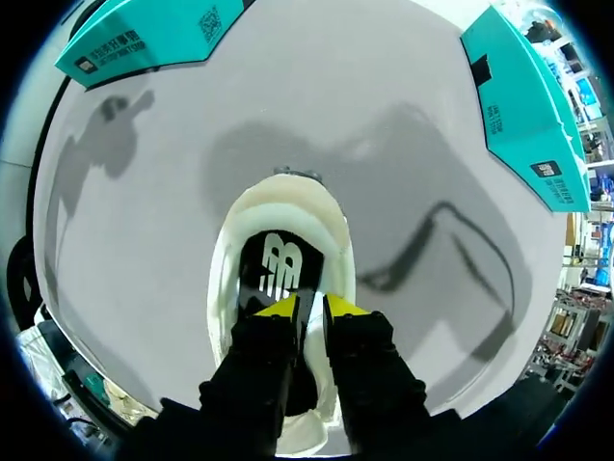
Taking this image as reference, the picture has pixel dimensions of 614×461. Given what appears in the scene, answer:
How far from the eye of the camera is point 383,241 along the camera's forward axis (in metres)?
0.19

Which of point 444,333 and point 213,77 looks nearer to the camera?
point 213,77

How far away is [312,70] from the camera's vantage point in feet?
0.57

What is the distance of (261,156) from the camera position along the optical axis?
17.8 cm

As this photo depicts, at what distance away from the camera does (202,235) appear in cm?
18.0

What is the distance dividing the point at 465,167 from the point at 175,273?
0.36 m

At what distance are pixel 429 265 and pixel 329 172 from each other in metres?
0.15

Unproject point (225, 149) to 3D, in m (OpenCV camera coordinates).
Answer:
(-0.080, -0.077, 0.176)

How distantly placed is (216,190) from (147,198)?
90 millimetres

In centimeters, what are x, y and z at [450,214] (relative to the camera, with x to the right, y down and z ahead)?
(16.3, -1.6, 19.1)

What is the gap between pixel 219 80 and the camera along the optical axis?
17.0 centimetres

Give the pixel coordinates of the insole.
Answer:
(251, 251)

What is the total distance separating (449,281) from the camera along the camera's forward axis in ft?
0.64

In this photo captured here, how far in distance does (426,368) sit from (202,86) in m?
0.46

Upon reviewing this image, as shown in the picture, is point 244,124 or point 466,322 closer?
point 244,124

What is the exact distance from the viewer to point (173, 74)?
16.4cm

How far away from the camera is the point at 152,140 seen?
0.17 metres
